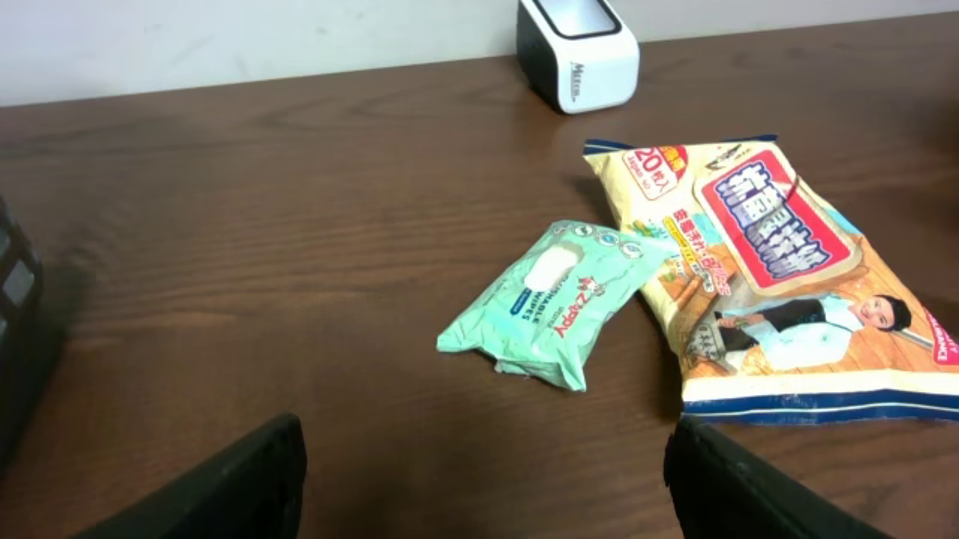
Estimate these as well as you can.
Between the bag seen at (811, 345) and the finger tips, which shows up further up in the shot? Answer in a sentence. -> In the shot, the bag seen at (811, 345) appears further up.
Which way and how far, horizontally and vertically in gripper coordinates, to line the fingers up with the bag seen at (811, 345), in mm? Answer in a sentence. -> Move 142 millimetres right and 48 millimetres down.
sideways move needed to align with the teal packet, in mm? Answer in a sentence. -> It's 27 millimetres right.
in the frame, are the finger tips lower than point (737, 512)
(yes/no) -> No.
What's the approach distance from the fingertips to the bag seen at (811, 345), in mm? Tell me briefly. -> 102 millimetres.
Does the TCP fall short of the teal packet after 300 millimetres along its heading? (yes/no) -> no
